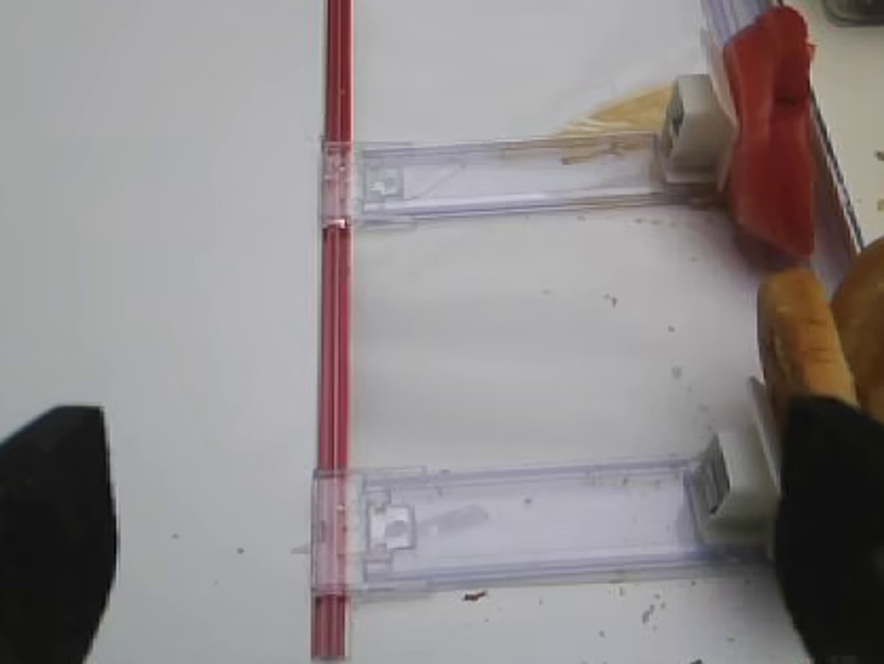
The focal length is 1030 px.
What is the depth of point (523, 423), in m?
0.349
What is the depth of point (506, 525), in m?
0.331
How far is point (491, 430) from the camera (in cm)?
34.8
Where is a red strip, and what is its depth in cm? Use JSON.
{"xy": [337, 246], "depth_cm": 39.2}
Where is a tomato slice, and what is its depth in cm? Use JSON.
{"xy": [768, 189], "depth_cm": 34.7}
